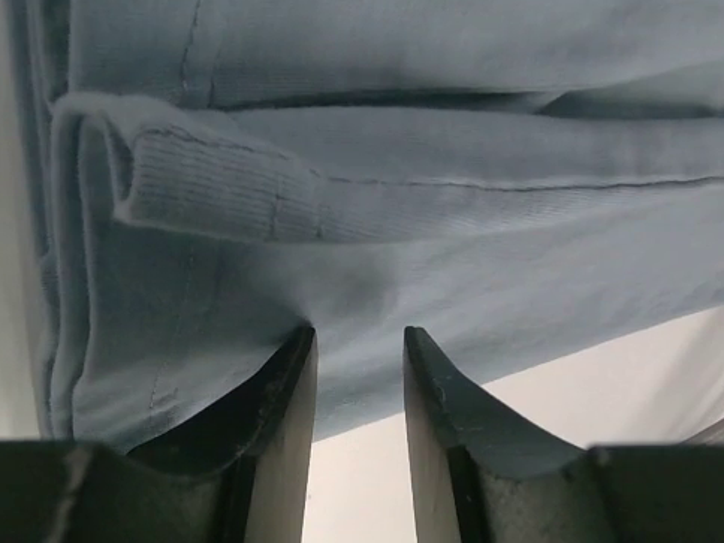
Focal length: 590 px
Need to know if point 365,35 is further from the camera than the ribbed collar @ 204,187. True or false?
True
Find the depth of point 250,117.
0.104m
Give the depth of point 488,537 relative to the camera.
0.056m
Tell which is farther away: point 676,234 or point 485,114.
Point 676,234
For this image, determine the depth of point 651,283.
0.250m
